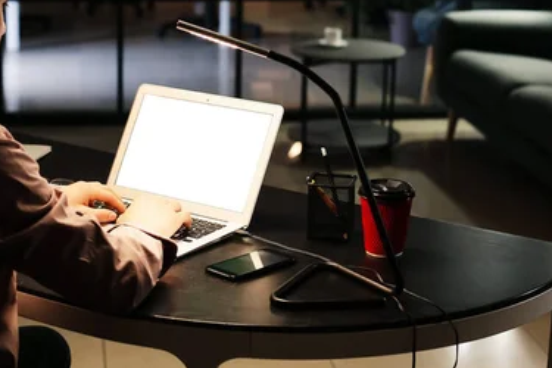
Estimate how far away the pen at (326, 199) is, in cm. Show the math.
Edges: (319, 186), (338, 215)
Physical size across the view ≈ 6.1 cm
Apparent size = √((338 - 319)² + (215 - 186)²) = 35 px
Focal length ≈ 1190 px
Distance from the camera = focal length · physical size / apparent size = 1190 · 6.1 / 35 = 207.4 cm
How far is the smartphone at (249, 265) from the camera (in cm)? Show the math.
Edges: (205, 271), (294, 259)
Physical size across the view ≈ 14.3 cm
Apparent size = √((294 - 205)² + (271 - 259)²) = 90 px
Distance from the camera = focal length · physical size / apparent size = 1190 · 14.3 / 90 = 189.1 cm
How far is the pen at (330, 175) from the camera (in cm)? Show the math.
Edges: (322, 146), (336, 202)
Physical size across the view ≈ 10.0 cm
Apparent size = √((336 - 322)² + (202 - 146)²) = 58 px
Distance from the camera = focal length · physical size / apparent size = 1190 · 10.0 / 58 = 205.2 cm
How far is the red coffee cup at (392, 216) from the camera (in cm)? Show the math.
Edges: (384, 177), (384, 258)
Physical size across the view ≈ 13.2 cm
Apparent size = 258 - 177 = 81 px
Distance from the camera = focal length · physical size / apparent size = 1190 · 13.2 / 81 = 193.9 cm
